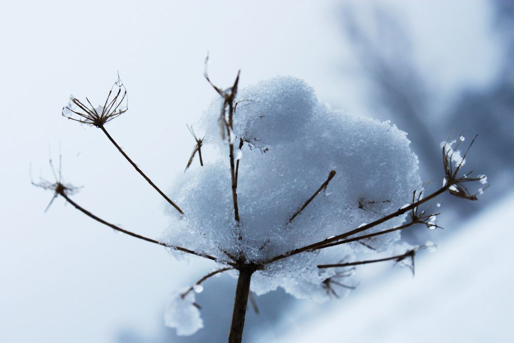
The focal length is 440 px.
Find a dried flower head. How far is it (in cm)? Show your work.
Position in the image: (455, 167)
Opposite edges: (448, 139), (467, 199)
Apparent size = √((467 − 448)² + (199 − 139)²) = 63 px
Physical size ≈ 1.5 cm
Distance from the camera = focal length × physical size / apparent size = 440 × 1.5 / 63 = 10.5 cm
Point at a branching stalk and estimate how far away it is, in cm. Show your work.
Position in the image: (360, 228)
Opposite edges: (263, 264), (450, 185)
Apparent size = √((450 − 263)² + (264 − 185)²) = 203 px
Physical size ≈ 4.4 cm
Distance from the camera = focal length × physical size / apparent size = 440 × 4.4 / 203 = 9.5 cm
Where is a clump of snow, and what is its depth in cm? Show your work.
Position in the image: (290, 181)
Opposite edges: (166, 231), (411, 152)
Apparent size = √((411 − 166)² + (231 − 152)²) = 257 px
Physical size ≈ 6.2 cm
Distance from the camera = focal length × physical size / apparent size = 440 × 6.2 / 257 = 10.6 cm
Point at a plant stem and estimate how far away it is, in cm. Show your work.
Position in the image: (131, 233)
Opposite edges: (57, 193), (233, 264)
Apparent size = √((233 − 57)² + (264 − 193)²) = 190 px
Physical size ≈ 4.1 cm
Distance from the camera = focal length × physical size / apparent size = 440 × 4.1 / 190 = 9.5 cm
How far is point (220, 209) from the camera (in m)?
0.10
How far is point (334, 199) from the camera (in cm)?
10.5
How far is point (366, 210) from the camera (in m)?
0.11
